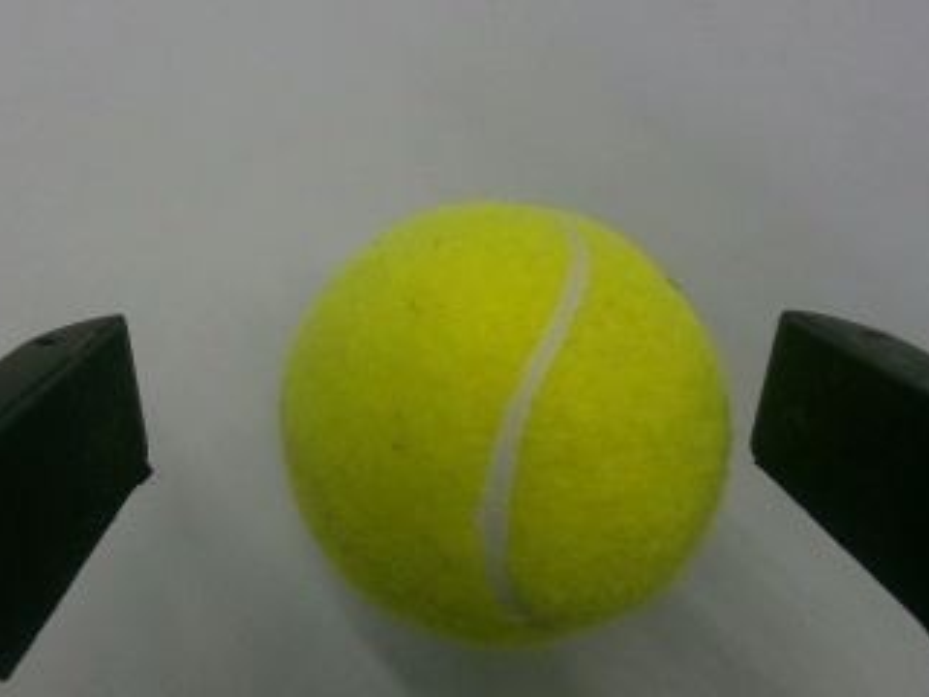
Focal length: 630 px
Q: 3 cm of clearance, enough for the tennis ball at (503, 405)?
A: nope
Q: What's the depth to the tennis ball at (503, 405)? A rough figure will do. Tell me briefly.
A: About 7 cm from the camera.
